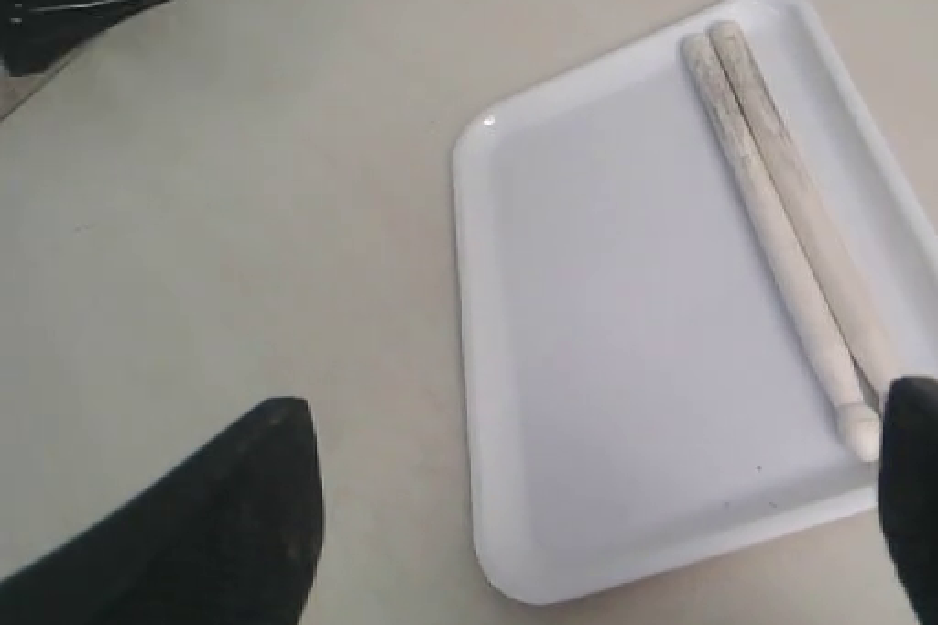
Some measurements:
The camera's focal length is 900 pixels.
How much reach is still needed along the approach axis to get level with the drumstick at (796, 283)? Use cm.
21.8 centimeters
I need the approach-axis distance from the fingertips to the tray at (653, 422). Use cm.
19.5 centimeters
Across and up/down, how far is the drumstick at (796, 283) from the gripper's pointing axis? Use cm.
right: 8.4 centimeters / down: 8.0 centimeters
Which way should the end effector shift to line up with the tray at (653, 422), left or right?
right
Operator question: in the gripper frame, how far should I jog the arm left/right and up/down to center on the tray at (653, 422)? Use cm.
right: 2.8 centimeters / down: 12.8 centimeters
